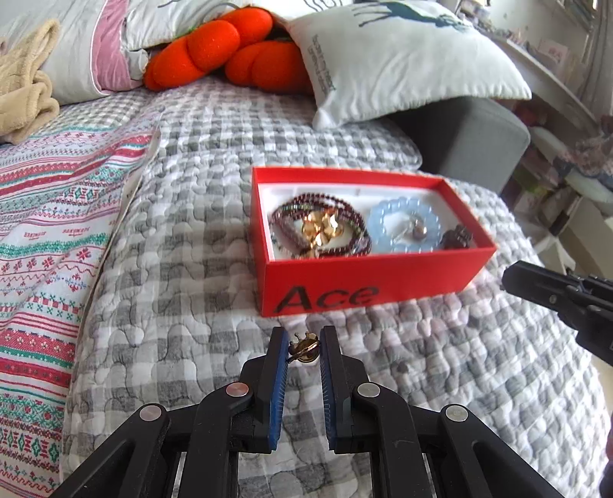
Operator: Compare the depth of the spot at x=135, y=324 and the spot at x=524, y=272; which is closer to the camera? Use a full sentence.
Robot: Between the spot at x=135, y=324 and the spot at x=524, y=272, the one that comes first in depth is the spot at x=524, y=272.
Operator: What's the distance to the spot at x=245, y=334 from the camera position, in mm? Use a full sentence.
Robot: From the viewpoint of this photo, the spot at x=245, y=334 is 173 mm away.
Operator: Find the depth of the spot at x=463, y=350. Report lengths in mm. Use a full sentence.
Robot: The spot at x=463, y=350 is at a depth of 189 mm.
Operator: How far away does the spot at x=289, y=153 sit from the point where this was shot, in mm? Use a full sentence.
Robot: The camera's distance to the spot at x=289, y=153 comes out to 341 mm.
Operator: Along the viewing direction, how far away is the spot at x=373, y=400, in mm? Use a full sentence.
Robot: The depth of the spot at x=373, y=400 is 72 mm.
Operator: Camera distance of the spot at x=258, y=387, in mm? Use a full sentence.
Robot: In this image, the depth of the spot at x=258, y=387 is roughly 79 mm.
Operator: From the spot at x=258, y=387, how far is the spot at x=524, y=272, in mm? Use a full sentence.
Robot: The actual distance between the spot at x=258, y=387 and the spot at x=524, y=272 is close to 163 mm.
